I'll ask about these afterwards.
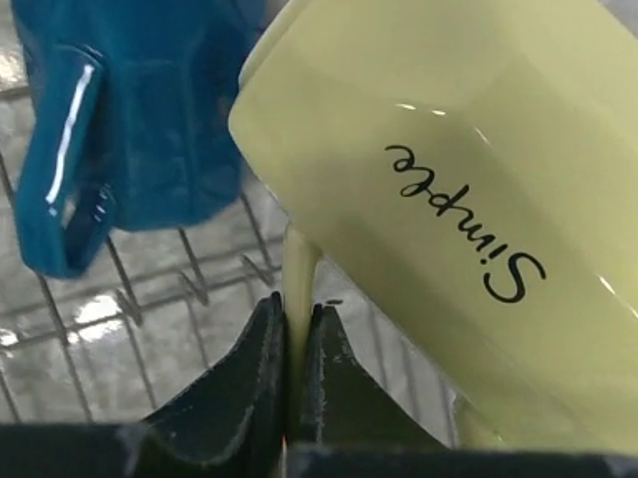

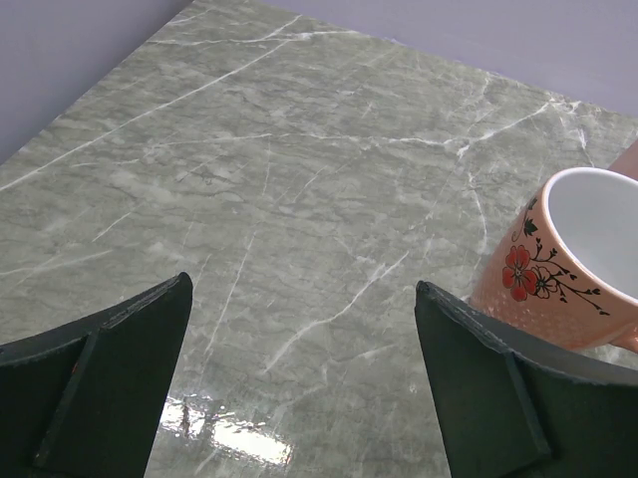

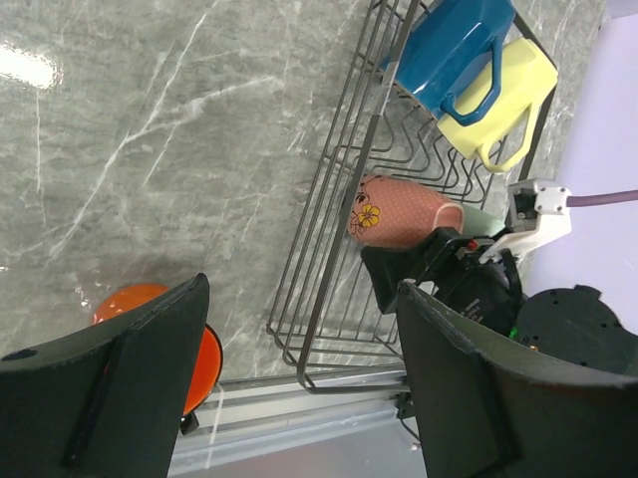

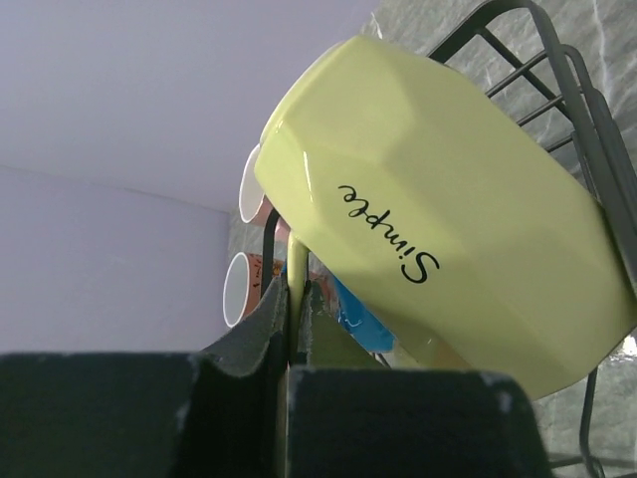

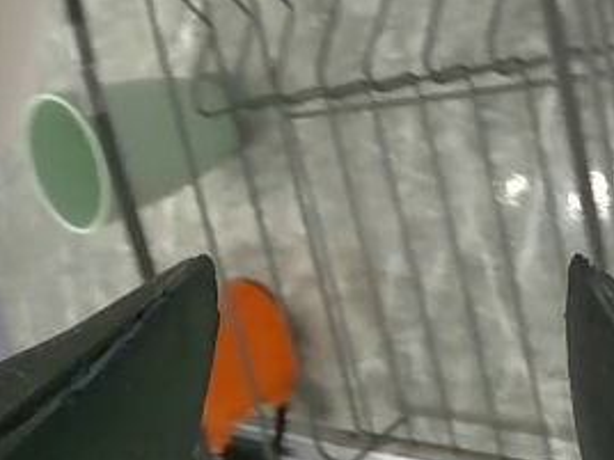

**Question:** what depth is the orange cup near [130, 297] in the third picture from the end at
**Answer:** 0.310 metres

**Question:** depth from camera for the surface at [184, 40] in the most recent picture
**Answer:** 0.570 metres

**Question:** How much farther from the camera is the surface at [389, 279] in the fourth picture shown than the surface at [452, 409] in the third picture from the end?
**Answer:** 0.026 metres

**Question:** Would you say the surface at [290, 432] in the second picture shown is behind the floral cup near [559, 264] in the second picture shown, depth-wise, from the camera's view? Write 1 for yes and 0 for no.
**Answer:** 1

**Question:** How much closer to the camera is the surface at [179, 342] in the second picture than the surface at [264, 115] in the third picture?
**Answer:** 0.233 metres

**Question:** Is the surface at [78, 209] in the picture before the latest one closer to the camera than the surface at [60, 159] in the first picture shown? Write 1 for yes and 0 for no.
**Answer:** 0

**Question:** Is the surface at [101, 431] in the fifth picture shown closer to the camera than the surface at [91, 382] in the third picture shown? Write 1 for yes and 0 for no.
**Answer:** 0

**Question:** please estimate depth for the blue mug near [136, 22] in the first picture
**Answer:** 0.172 metres

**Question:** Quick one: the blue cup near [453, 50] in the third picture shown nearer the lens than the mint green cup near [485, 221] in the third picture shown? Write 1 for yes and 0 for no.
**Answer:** 1

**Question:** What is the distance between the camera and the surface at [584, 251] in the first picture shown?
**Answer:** 0.108 metres

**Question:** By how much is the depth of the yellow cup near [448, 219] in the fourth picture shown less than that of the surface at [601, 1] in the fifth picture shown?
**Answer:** 0.259 metres

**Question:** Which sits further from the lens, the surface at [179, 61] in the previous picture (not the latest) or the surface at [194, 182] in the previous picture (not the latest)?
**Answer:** The surface at [194, 182] in the previous picture (not the latest)

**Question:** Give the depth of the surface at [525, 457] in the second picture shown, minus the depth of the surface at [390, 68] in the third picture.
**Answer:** -0.244 metres

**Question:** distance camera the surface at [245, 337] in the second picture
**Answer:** 0.227 metres

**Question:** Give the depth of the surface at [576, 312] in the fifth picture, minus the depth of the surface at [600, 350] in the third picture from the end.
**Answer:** -0.084 metres

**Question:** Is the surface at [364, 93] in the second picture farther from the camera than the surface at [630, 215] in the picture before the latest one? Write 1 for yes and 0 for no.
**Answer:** 1

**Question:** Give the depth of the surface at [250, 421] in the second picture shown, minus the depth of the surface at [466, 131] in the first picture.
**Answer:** 0.093 metres

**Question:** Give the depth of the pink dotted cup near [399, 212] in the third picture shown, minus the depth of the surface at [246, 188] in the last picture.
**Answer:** -0.199 metres

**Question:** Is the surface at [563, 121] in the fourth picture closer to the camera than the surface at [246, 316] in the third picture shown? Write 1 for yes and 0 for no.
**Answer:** 1

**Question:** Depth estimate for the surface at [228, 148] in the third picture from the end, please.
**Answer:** 0.359 metres

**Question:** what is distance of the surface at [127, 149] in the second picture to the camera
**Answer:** 0.296 metres

